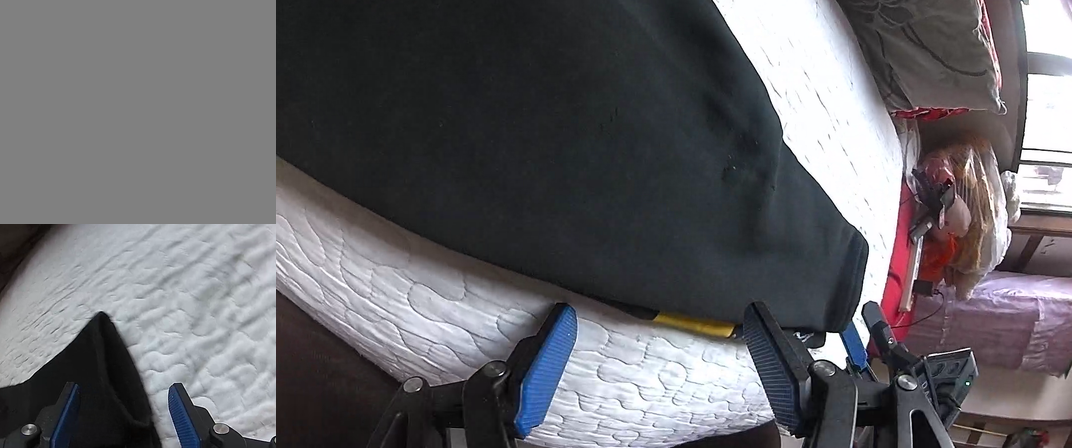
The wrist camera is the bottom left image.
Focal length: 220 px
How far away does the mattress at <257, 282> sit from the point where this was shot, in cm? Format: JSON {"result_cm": 13.1}
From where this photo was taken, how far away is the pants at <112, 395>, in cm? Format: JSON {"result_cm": 16.1}
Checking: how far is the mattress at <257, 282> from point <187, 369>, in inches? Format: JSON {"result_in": 3.1}
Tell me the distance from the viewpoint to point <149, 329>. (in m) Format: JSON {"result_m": 0.176}
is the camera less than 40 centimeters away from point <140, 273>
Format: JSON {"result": true}
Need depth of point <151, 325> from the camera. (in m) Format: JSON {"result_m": 0.176}
